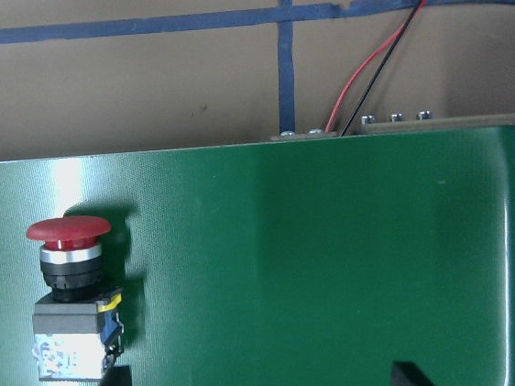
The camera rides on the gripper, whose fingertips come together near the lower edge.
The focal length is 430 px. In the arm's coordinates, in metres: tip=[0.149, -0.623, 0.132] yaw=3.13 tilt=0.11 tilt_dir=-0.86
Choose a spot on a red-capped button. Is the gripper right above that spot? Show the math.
Red-capped button: pixel (73, 233)
Spot straight below the gripper: (259, 324)
Error right in the image ≈ -0.091 m
Error up in the image ≈ 0.052 m
Image right, in the arm's axes = (cos(yaw), sin(yaw)) = (cos(3.13), sin(3.13)) = (-1.000, 0.012)
Image up, in the arm's axes = (-sin(yaw), cos(yaw)) = (-0.012, -1.000)
Move = error right · image right + error up · image up = -0.091 · (-1.000, 0.012) + 0.052 · (-0.012, -1.000) = (0.090, -0.053) m
Goal = tip + move = (0.149, -0.623) + (0.090, -0.053) = (0.239, -0.676) m
Distance to move = √(0.090² + (-0.053)²) = 0.104 m
Lined up (within 0.02 m)? 0.104 ≥ 0.02, so no
